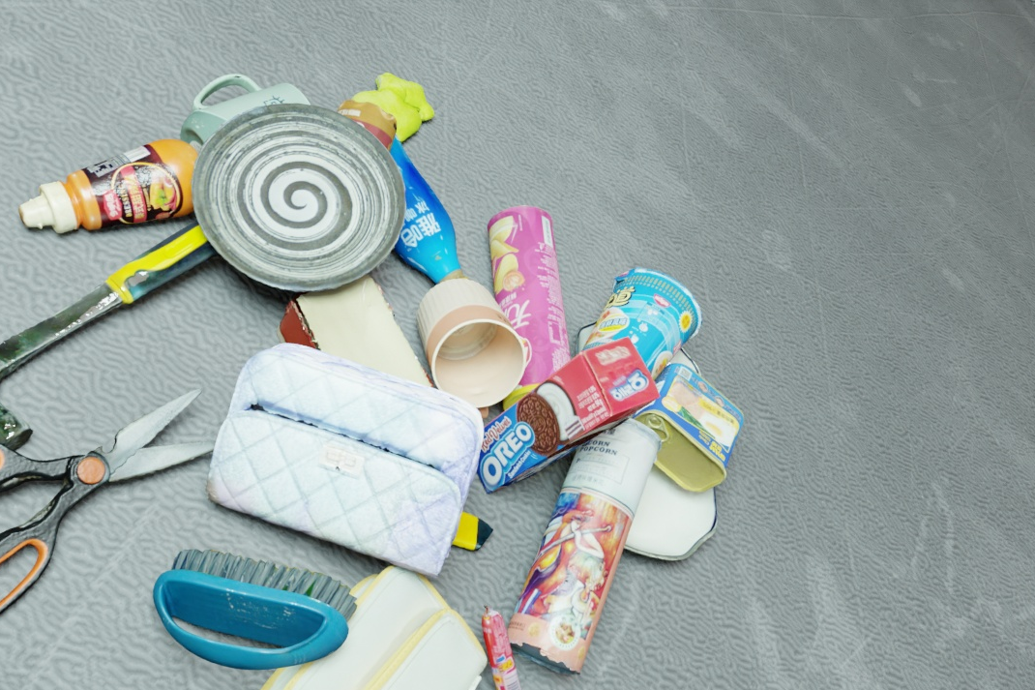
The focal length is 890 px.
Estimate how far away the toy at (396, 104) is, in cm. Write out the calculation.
Opposite edges: (378, 75), (428, 120)
Physical size ≈ 7.3 cm
Size in pixels = √((428 − 378)² + (120 − 75)²) = 67 px
Distance = focal length × physical size ÷ size in pixels = 890 × 7.3 ÷ 67 = 97.0 cm
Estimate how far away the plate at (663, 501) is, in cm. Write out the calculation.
Opposite edges: (591, 324), (646, 556)
Physical size ≈ 24.1 cm
Size in pixels = √((646 − 591)² + (556 − 324)²) = 238 px
Distance = focal length × physical size ÷ size in pixels = 890 × 24.1 ÷ 238 = 90.1 cm
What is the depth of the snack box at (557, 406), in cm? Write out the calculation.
Opposite edges: (478, 472), (649, 370)
Physical size ≈ 16.7 cm
Size in pixels = √((649 − 478)² + (472 − 370)²) = 199 px
Distance = focal length × physical size ÷ size in pixels = 890 × 16.7 ÷ 199 = 74.7 cm
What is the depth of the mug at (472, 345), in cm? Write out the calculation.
Opposite edges: (430, 289), (503, 398)
Physical size ≈ 12.0 cm
Size in pixels = √((503 − 430)² + (398 − 289)²) = 131 px
Distance = focal length × physical size ÷ size in pixels = 890 × 12.0 ÷ 131 = 81.5 cm
